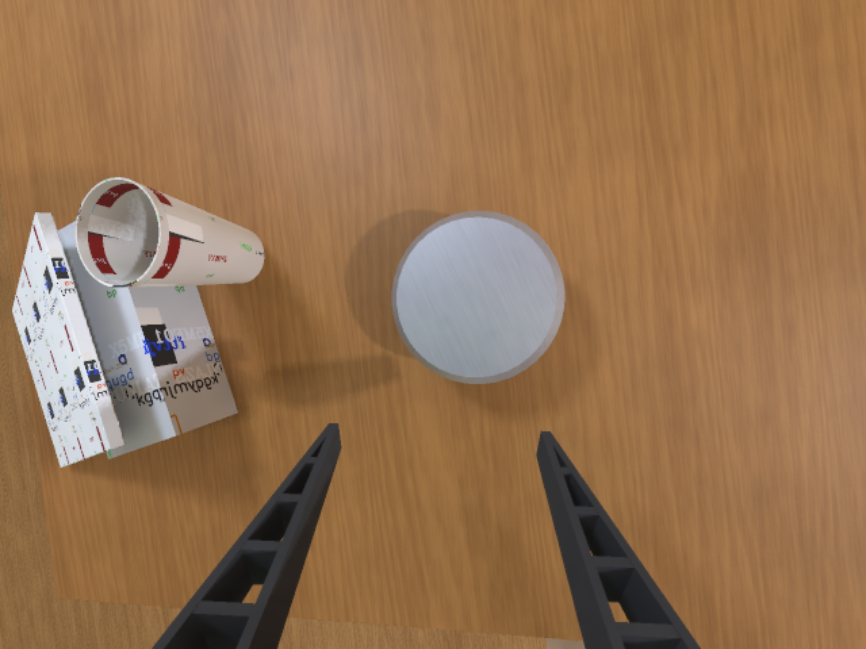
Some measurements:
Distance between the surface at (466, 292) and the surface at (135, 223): 0.180 meters
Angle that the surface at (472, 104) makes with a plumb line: 90 degrees
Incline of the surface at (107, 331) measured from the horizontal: 0 degrees
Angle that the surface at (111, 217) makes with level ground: 85 degrees
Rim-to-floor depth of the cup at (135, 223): 0.076 meters
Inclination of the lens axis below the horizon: 77 degrees
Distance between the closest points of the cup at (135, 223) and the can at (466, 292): 0.098 meters
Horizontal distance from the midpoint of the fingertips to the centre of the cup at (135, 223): 0.173 meters
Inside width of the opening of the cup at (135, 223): 0.048 meters
